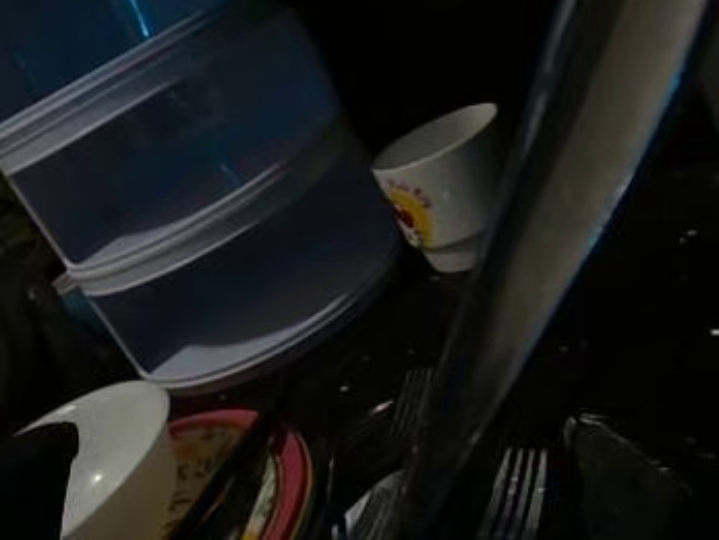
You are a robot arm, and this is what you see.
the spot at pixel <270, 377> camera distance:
52 cm
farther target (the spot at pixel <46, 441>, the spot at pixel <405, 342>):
the spot at pixel <405, 342>
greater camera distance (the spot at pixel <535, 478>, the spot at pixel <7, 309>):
the spot at pixel <7, 309>
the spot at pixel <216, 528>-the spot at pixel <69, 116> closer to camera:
the spot at pixel <216, 528>
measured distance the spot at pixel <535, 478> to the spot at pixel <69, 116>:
32 cm
